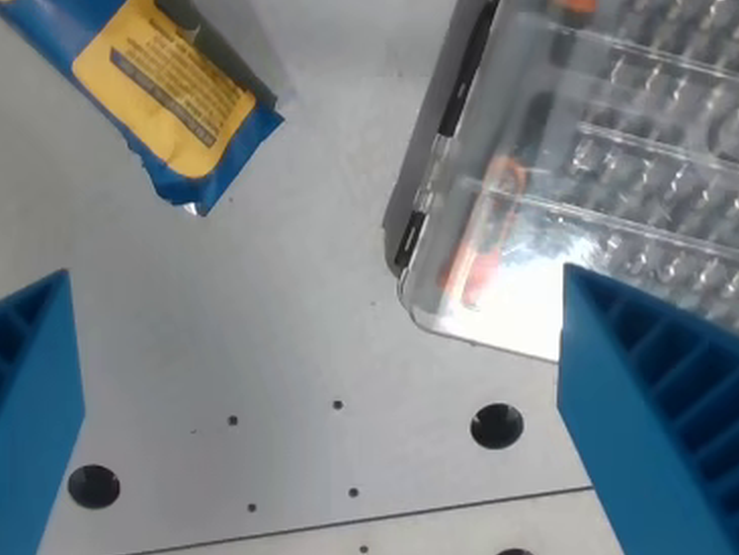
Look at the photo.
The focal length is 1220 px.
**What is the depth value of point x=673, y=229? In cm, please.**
37.1 cm.

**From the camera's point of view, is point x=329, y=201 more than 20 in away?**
No.

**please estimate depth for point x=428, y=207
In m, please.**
0.370 m.

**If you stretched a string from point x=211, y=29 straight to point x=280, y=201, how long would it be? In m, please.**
0.057 m.

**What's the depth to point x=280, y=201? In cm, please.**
38.0 cm.

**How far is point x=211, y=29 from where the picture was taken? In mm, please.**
357 mm.

